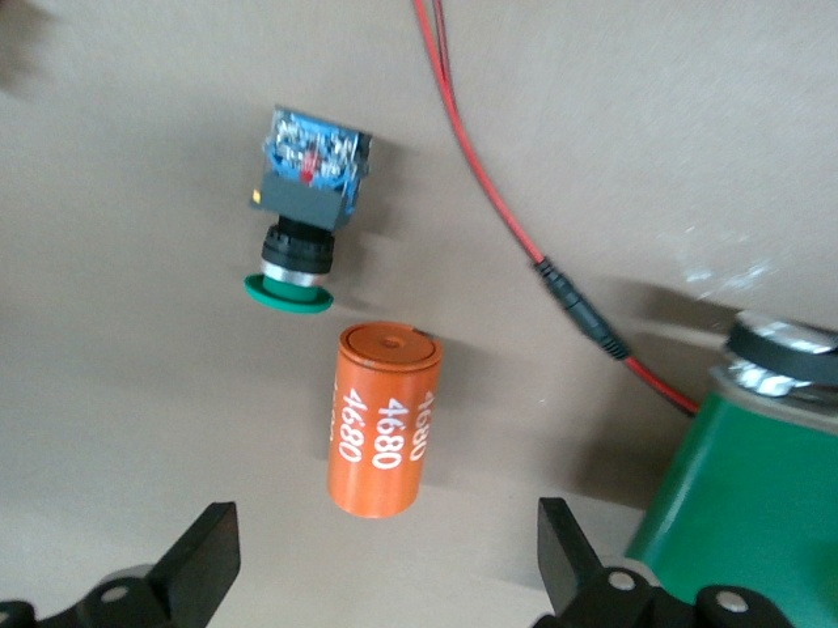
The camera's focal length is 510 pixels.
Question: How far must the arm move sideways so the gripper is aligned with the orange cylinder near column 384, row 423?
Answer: 0.6 cm to the left, roughly.

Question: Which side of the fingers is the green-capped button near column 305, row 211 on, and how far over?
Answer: Roughly 3.6 cm to the left.

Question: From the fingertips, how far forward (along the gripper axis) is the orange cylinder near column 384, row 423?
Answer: Around 5.3 cm forward.

